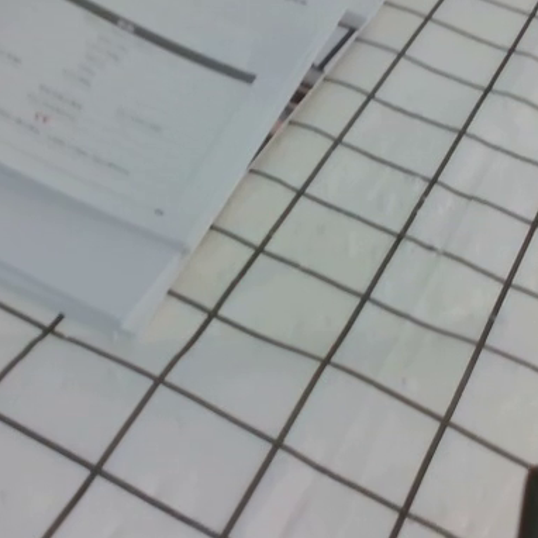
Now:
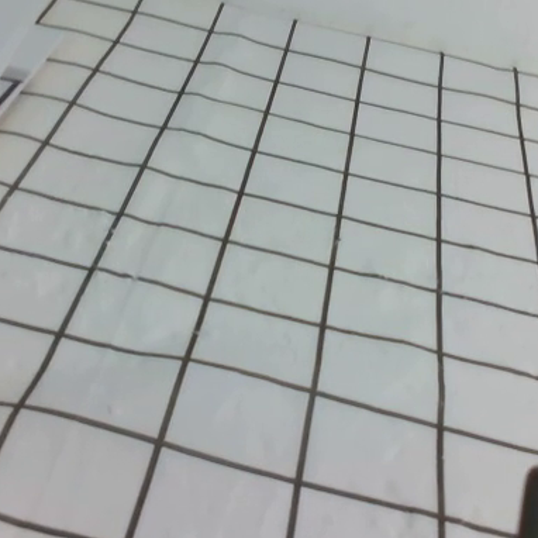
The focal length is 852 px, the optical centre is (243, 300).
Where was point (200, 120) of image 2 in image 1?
[527, 84]
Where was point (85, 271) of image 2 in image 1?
[394, 237]
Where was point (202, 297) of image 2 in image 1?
[502, 282]
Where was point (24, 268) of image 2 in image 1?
[340, 226]
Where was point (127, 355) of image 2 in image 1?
[424, 329]
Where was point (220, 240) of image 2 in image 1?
[529, 223]
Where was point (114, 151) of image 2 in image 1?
[436, 111]
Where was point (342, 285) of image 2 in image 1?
out of view
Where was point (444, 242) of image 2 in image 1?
out of view
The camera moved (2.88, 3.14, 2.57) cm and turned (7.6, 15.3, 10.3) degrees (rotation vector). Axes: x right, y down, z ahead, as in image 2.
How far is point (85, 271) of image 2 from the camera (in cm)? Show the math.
Same point in image 1: (394, 237)
Lens distortion: small
Corrected for the turn = (394, 237) rotated by (-7.6, -15.3, -10.3) degrees = (162, 345)
Parallax in x = 162 - 85 = 77 px
Pixels from centre = 162 - 243 = -81 px
Depth = (focal length * move right - pixels from centre * move ahead) / parallax = (852 * 2.88 - (-81) * 2.57) / 77 = (2453.76 - (-208.17)) / 77 = 2661.93 / 77 = 34.6 cm
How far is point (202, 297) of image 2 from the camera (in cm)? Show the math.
Same point in image 1: (502, 282)
Lens distortion: small
Corrected for the turn = (502, 282) rotated by (-7.6, -15.3, -10.3) degrees = (271, 369)
Parallax in y = 369 - 297 = 72 px
Pixels from centre = 369 - 300 = 69 px
Depth = (focal length * move down - pixels from centre * move ahead) / parallax = (852 * 3.14 - 69 * 2.57) / 72 = (2675.28 - 177.33) / 72 = 2497.95 / 72 = 34.7 cm
